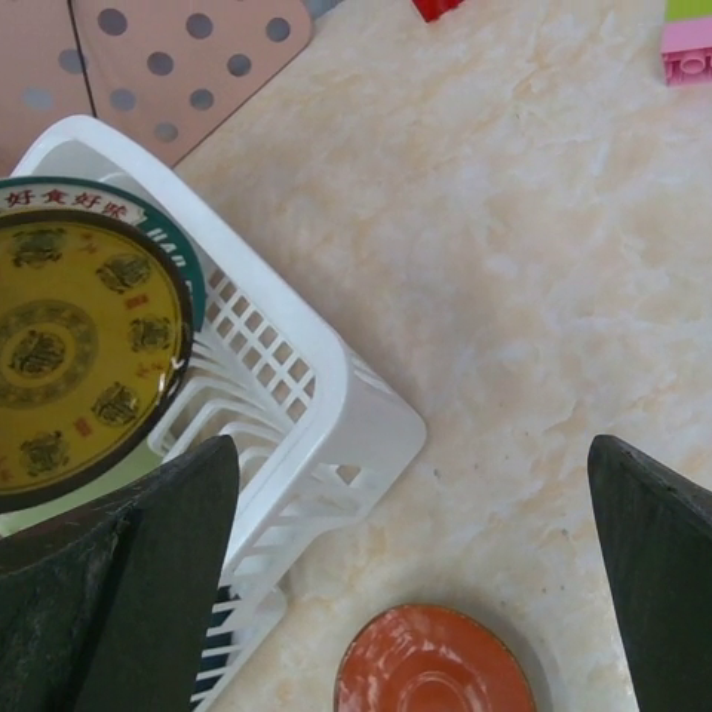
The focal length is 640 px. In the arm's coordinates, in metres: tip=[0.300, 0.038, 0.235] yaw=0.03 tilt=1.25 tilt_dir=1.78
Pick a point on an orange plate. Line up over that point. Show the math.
Orange plate: pixel (427, 663)
Spot straight below the gripper: (614, 523)
Gap right in the image ~ -0.102 m
Gap up in the image ~ -0.070 m
Image right, in the arm's axes = (cos(yaw), sin(yaw)) = (cos(0.03), sin(0.03)) = (1.000, 0.030)
Image up, in the arm's axes = (-sin(yaw), cos(yaw)) = (-0.030, 1.000)
Move = gap right * image right + gap up * image up = -0.102 * (1.000, 0.030) + (-0.070) * (-0.030, 1.000) = (-0.100, -0.073) m
Goal = tip + move = (0.300, 0.038) + (-0.100, -0.073) = (0.200, -0.035) m
Length of the move = sqrt((-0.100)**2 + (-0.073)**2) = 0.124 m
Lined up before the move (within 0.02 m)? 0.124 >= 0.02, so no
